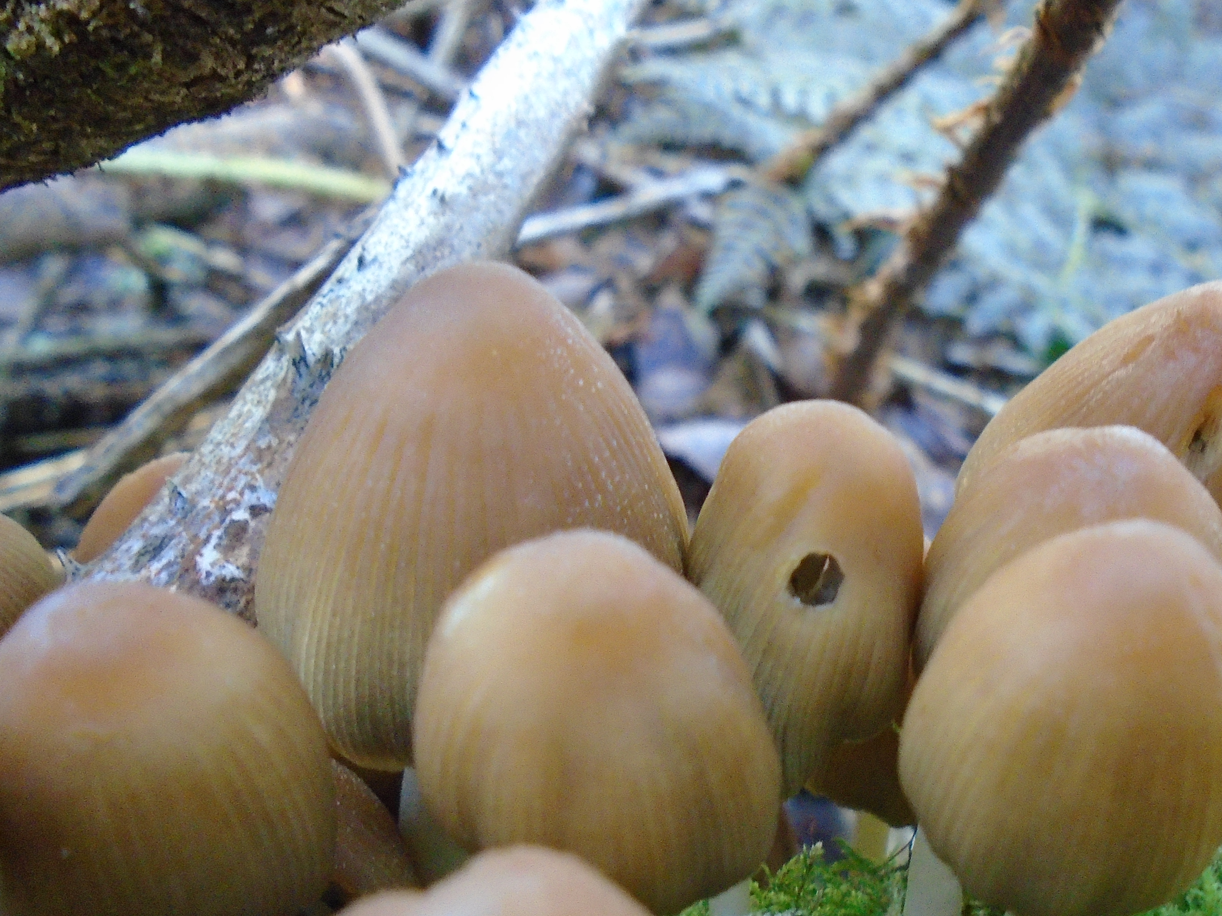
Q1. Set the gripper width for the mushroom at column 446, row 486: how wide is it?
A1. 2.6 centimetres.

